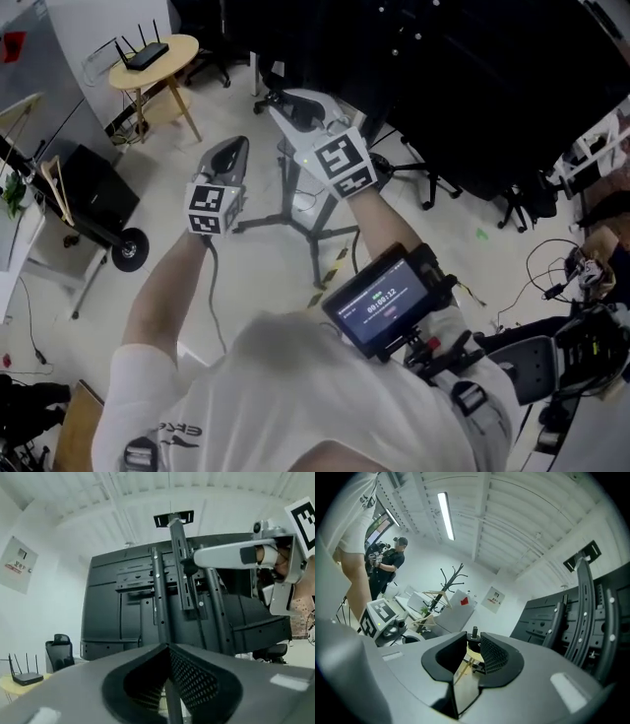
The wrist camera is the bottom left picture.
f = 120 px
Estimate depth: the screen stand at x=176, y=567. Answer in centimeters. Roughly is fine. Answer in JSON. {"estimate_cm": 50}
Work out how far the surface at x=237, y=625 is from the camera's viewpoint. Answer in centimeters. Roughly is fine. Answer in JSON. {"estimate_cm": 45}
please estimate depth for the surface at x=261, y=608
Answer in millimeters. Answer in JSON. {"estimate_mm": 444}
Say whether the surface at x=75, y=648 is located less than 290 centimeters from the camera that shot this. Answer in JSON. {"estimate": true}
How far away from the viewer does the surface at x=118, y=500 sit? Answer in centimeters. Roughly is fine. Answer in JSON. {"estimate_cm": 128}
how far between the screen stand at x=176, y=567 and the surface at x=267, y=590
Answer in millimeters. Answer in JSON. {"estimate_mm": 407}
